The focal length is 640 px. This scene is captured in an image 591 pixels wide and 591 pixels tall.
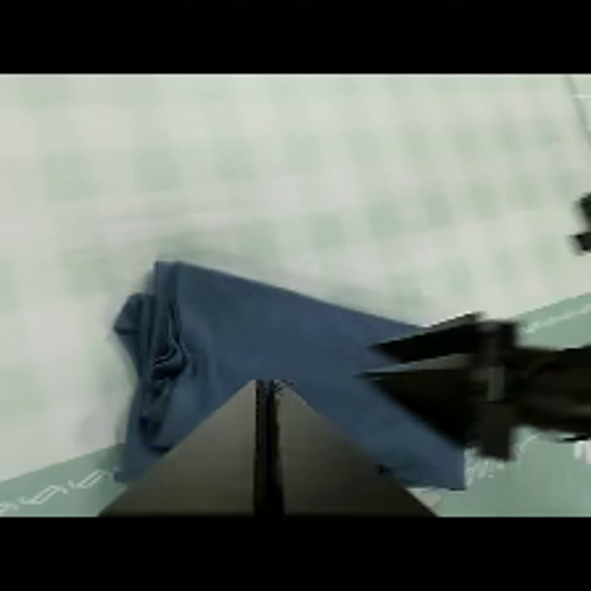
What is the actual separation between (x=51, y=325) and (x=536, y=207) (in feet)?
1.911

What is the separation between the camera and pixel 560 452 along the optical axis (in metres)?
0.703

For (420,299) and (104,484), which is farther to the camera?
(420,299)

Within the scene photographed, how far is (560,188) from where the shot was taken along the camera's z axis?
2.611ft

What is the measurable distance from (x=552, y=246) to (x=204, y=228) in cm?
45.4

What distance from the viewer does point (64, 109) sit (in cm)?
50.8

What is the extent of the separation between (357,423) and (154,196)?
0.889 ft

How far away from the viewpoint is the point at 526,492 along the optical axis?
2.188 feet

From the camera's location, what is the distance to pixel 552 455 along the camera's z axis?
697mm

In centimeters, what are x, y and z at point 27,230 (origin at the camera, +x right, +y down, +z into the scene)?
(-18.6, -5.6, 47.7)

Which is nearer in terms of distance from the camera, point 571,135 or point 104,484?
point 104,484

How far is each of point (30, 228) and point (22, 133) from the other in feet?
0.250

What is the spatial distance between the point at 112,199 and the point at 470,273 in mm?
393

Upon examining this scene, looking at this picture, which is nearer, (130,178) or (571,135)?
(130,178)

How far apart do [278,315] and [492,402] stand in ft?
0.729

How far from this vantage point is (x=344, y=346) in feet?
1.931

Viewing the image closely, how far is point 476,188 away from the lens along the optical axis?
72.2 centimetres

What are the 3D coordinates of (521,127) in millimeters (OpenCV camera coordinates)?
(302, -219, 779)

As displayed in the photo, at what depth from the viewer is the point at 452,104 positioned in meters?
0.725

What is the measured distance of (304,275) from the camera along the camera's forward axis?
1.932 ft

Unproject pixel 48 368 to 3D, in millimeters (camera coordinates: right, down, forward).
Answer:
(-166, 46, 465)
